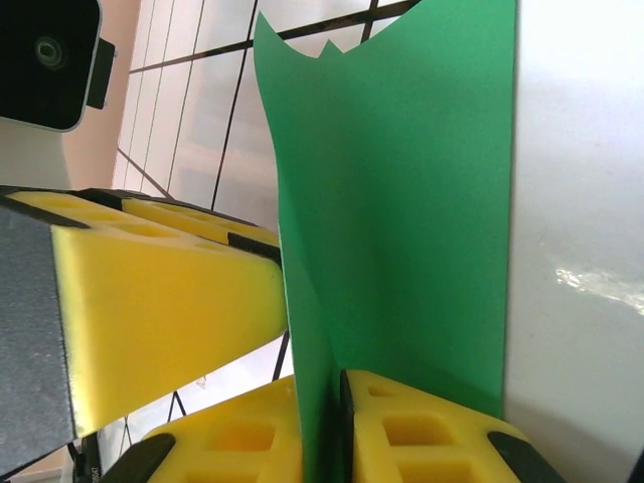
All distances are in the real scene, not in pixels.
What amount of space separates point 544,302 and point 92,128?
61.7 cm

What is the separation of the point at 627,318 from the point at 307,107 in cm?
10.4

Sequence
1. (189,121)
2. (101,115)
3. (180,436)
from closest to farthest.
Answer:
(180,436) < (189,121) < (101,115)

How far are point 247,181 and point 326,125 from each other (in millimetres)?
71

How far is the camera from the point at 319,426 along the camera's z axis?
0.240 ft

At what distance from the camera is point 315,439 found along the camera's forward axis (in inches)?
2.71

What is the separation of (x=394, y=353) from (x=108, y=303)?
0.210 ft

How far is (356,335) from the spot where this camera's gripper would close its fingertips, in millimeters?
17

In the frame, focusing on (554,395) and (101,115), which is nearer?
(554,395)

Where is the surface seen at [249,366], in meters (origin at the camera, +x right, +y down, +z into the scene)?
(-0.030, 0.050, 0.164)

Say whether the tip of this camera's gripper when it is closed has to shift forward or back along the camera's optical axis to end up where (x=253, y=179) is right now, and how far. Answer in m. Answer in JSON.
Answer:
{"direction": "forward", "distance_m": 0.085}

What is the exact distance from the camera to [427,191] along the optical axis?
0.309 ft

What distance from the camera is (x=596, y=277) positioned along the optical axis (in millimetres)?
66

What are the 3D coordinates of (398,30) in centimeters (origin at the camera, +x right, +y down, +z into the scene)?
(2.1, -5.8, 10.7)

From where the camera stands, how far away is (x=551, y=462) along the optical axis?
0.226 feet

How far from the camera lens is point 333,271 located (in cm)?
11.1

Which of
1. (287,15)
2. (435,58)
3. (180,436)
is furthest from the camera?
(287,15)

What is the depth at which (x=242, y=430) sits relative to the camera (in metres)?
0.071

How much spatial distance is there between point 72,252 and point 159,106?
33.1cm

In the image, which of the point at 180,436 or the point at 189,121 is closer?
the point at 180,436

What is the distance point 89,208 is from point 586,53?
10.4cm

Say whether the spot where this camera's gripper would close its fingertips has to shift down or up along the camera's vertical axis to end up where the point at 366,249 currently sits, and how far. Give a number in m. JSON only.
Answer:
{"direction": "up", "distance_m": 0.034}

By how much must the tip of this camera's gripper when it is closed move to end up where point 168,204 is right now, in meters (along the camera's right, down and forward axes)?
(-0.050, -0.047, 0.030)

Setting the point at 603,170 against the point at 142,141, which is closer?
the point at 603,170

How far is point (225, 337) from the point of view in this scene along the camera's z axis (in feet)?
0.244

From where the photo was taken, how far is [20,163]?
0.123 meters

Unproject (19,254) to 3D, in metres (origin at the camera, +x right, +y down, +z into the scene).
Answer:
(-0.051, 0.001, 0.067)
